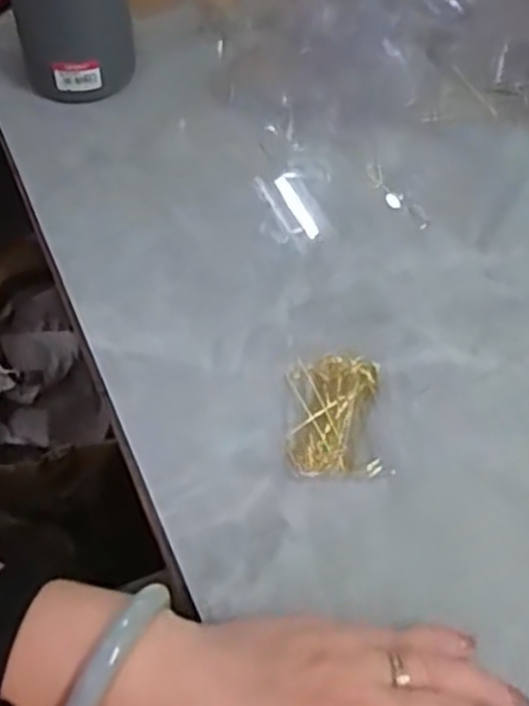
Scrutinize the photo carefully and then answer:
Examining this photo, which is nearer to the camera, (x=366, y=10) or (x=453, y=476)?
(x=453, y=476)

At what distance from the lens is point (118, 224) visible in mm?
514

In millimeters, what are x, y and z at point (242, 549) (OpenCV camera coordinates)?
(-10, 89, 403)

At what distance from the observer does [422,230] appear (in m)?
0.516

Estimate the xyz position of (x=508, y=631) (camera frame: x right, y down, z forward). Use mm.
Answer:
(112, 122, 392)

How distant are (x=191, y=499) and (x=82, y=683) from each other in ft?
0.342

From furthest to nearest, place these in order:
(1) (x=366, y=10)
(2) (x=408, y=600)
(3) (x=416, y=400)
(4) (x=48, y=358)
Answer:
1. (4) (x=48, y=358)
2. (1) (x=366, y=10)
3. (3) (x=416, y=400)
4. (2) (x=408, y=600)

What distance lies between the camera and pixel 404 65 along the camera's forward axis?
57.3 centimetres

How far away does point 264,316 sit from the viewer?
1.560 feet

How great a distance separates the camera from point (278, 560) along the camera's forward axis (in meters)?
0.400

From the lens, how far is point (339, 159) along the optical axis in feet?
1.793

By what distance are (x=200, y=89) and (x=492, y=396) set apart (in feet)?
1.025

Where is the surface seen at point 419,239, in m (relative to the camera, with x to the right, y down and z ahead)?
(0.103, -0.077, 0.512)

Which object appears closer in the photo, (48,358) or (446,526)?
(446,526)

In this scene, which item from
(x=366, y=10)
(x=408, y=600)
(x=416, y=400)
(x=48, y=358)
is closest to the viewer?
(x=408, y=600)

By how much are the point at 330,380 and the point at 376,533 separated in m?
0.082

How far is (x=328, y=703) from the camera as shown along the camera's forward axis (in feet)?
1.109

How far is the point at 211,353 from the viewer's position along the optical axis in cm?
46.0

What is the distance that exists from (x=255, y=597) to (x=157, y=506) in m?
0.065

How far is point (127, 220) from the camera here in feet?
1.695

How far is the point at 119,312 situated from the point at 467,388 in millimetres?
208

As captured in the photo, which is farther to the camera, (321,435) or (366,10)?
(366,10)

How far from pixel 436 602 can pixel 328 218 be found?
0.241 m
